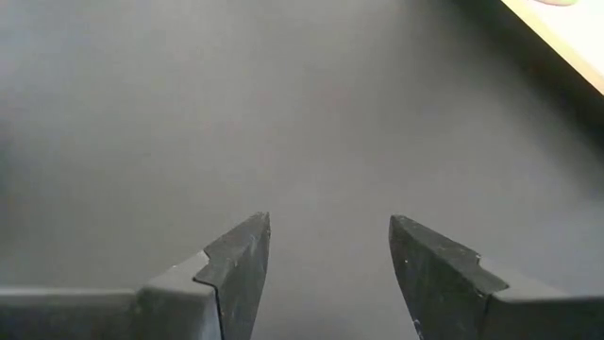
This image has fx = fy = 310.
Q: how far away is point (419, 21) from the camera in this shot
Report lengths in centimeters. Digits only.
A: 34.3
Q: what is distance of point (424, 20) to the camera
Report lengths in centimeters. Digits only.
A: 34.4
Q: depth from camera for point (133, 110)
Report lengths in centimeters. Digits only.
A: 26.5
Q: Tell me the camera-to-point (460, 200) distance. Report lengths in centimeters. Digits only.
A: 25.0
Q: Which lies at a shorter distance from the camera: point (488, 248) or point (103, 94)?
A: point (488, 248)
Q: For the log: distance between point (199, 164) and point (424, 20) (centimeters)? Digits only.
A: 29.4
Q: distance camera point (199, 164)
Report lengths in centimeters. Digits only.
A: 24.7
